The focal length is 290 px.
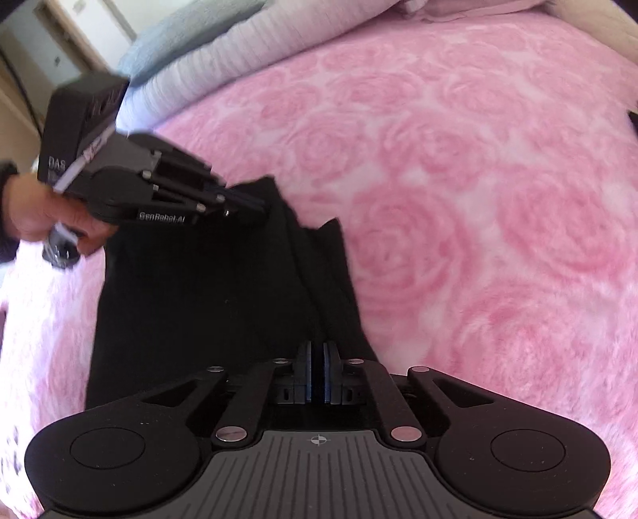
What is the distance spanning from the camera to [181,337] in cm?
21.9

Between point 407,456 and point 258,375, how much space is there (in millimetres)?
52

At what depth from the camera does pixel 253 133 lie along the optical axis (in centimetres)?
38.1

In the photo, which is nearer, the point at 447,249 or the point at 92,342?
the point at 447,249

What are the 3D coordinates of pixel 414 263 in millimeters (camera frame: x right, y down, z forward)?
(74, -9, 211)

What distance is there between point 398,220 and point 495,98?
0.234 metres

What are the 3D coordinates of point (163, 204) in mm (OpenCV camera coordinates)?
(-103, -48, 177)

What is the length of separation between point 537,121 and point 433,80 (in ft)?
0.507

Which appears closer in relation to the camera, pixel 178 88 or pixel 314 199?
pixel 314 199

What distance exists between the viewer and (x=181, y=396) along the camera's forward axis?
2.91 inches

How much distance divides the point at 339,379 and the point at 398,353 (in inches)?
4.06

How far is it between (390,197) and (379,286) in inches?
3.43

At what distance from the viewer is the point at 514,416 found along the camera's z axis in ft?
0.176

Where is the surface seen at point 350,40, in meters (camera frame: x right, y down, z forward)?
(0.070, -0.466, 0.444)

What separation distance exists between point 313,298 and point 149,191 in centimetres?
13.7

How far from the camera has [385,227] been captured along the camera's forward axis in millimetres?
236

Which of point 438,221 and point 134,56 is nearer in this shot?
point 438,221

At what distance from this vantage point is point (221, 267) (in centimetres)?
24.1

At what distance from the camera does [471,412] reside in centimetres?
6.0

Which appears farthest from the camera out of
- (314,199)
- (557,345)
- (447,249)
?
(314,199)

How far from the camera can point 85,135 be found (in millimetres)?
134

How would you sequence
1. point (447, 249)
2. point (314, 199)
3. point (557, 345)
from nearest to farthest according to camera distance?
point (557, 345) < point (447, 249) < point (314, 199)

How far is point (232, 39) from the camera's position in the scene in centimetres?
43.5
